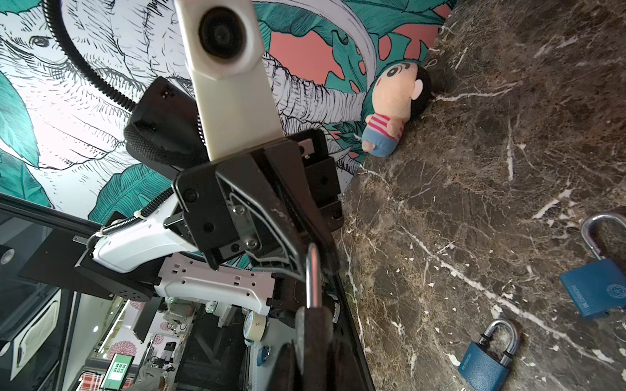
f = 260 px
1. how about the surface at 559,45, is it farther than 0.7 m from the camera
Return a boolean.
false
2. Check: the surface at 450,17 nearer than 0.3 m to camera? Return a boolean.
false
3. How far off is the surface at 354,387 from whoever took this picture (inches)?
2.6 in
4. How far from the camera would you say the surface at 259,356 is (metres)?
0.751 m
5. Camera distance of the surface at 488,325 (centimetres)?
26.6 cm
